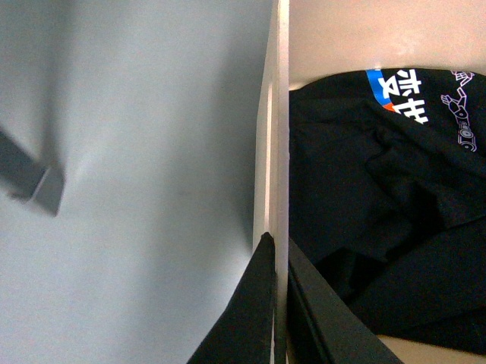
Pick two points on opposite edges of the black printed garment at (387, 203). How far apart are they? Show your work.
True size ≈ 23.2 cm
Endpoints: (387, 70), (387, 334)
Size in pixels = 334 - 70 = 264 px
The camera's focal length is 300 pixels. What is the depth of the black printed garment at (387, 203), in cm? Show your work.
Distance from the camera = focal length * true size / size in pixels = 300 * 23.2 / 264 = 26.4 cm
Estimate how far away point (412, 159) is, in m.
0.27
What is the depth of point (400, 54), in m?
0.25
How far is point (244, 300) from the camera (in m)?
0.07
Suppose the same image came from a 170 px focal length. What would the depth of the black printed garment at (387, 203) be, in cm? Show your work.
Distance from the camera = focal length * true size / size in pixels = 170 * 23.2 / 264 = 14.9 cm
